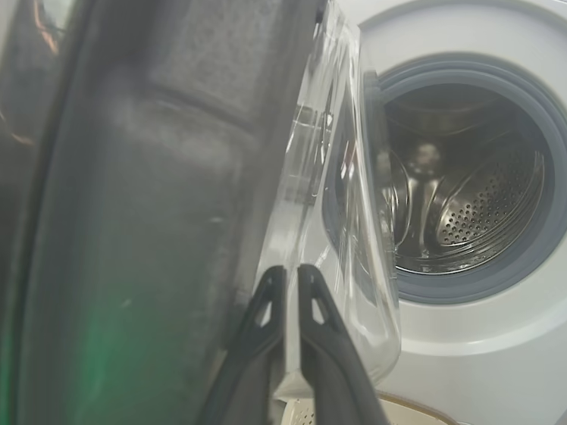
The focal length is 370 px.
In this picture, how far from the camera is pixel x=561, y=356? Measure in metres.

0.487 metres

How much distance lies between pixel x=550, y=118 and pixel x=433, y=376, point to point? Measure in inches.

15.7 inches

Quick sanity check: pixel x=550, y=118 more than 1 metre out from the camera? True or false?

false

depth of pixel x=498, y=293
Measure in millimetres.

511 millimetres

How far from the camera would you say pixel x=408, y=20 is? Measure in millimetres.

452 millimetres

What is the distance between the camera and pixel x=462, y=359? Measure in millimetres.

530 millimetres

